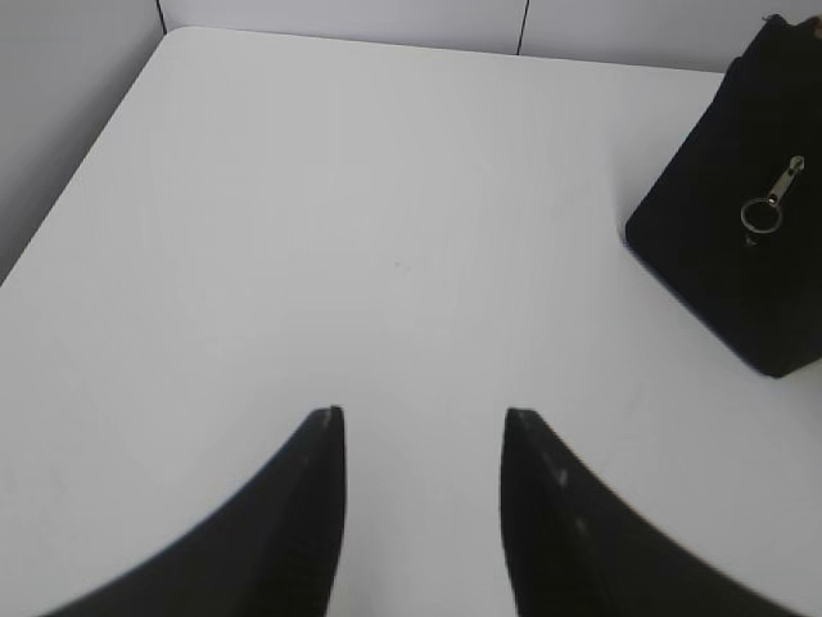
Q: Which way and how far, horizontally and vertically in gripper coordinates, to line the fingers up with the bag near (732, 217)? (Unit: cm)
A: right: 20.7; down: 3.5
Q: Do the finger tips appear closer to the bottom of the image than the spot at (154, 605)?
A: no
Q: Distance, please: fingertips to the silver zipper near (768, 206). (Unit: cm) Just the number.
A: 36.8
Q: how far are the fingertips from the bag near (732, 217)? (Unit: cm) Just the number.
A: 37.3
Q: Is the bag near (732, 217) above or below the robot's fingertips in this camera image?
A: above
